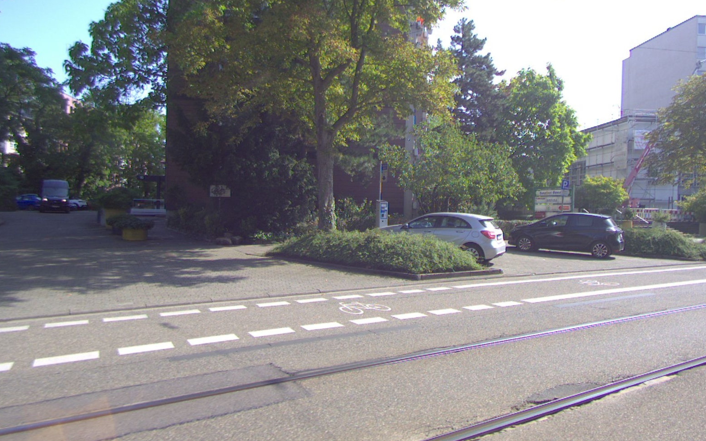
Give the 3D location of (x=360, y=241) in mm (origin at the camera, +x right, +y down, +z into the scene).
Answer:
(187, 497, 11229)

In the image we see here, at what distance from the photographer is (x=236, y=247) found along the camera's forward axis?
46.7ft

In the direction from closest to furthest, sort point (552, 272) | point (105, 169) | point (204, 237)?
point (552, 272)
point (204, 237)
point (105, 169)

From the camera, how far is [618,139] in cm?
4687

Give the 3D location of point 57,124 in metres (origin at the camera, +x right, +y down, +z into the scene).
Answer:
(-36.56, -11.34, 54.62)

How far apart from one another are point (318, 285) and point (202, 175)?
853 cm

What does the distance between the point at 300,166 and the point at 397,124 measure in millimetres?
8007

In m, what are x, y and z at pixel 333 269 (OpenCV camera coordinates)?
(-0.47, 1.12, 10.47)

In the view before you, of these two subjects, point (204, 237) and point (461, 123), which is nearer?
point (204, 237)

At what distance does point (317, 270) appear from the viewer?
34.1ft

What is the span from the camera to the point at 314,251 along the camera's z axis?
11.7m

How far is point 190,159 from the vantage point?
15.5 metres

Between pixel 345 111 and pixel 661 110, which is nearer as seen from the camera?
pixel 345 111

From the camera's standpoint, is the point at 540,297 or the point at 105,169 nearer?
the point at 540,297

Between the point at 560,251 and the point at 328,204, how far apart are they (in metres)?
9.45

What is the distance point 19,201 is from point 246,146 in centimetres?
3762

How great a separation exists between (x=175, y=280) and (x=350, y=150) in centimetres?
1375

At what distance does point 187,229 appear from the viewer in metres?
19.0

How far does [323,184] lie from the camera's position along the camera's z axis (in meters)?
12.8

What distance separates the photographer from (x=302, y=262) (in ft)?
37.7

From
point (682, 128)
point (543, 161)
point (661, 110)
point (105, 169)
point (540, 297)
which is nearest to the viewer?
point (540, 297)

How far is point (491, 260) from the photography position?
13242 millimetres

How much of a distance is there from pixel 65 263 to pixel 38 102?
6341cm
